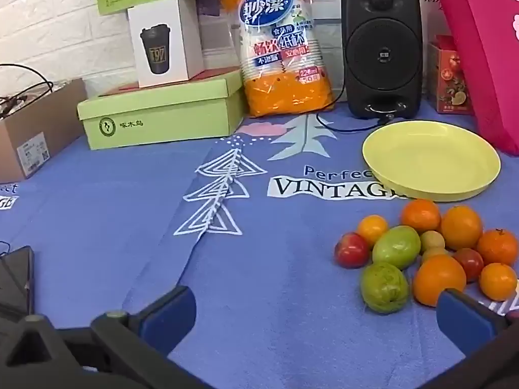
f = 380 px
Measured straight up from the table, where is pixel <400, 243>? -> 2.3 centimeters
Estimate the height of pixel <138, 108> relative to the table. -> 6.5 centimeters
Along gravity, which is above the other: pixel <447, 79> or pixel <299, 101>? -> pixel <447, 79>
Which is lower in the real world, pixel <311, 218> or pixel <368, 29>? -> pixel <311, 218>
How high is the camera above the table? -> 24.2 centimeters
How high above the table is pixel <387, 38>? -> 13.6 centimeters
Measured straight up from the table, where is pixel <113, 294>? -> 0.0 centimeters
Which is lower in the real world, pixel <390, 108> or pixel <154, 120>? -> pixel <390, 108>
